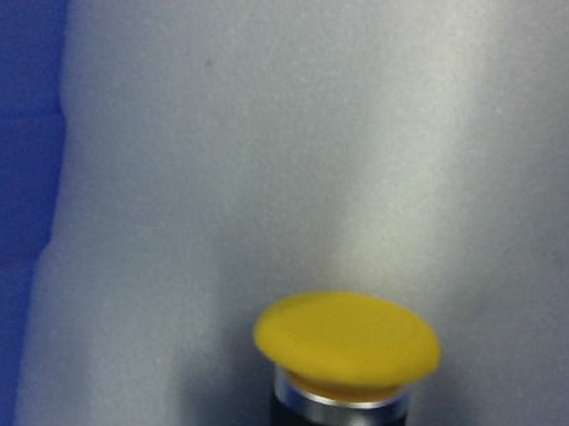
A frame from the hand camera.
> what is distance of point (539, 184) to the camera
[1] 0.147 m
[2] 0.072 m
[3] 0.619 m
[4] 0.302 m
1
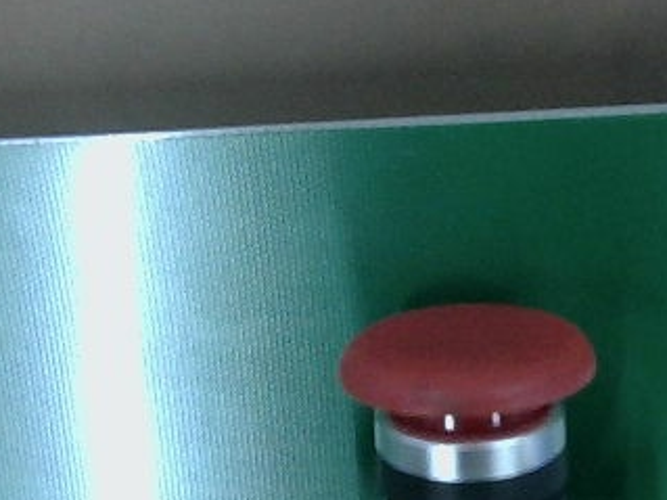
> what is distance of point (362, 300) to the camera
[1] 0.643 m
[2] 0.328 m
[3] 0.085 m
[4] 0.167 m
4
